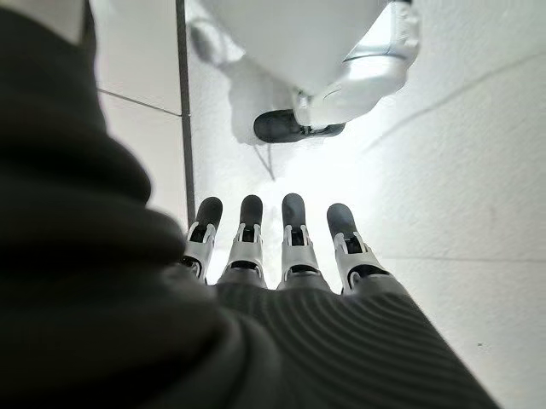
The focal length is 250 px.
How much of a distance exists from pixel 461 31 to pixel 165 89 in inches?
21.45

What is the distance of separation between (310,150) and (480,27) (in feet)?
1.22

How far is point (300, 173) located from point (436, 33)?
353 mm

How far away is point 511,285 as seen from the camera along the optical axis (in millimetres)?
501

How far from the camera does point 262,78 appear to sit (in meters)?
0.52

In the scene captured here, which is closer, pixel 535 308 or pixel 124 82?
pixel 124 82

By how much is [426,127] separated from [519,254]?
31.3 centimetres

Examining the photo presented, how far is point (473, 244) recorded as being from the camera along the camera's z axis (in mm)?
504

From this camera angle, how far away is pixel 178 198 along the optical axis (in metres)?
0.48

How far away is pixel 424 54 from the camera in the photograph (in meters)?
0.47

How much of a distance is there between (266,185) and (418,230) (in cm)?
32.5

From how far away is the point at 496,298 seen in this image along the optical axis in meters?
0.51

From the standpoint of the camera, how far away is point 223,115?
54.5 centimetres

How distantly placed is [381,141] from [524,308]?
1.476ft

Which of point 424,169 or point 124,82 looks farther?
point 424,169

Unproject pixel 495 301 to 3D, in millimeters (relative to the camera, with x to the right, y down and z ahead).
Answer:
(501, 195, 511)

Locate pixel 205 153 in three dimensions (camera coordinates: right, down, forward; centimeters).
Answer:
(-10.2, -11.8, 56.6)

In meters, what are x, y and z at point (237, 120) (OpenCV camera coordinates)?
(-0.028, -0.184, 0.542)

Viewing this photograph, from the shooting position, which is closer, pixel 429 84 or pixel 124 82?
pixel 124 82

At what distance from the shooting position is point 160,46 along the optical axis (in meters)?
0.41

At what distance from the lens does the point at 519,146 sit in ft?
1.52
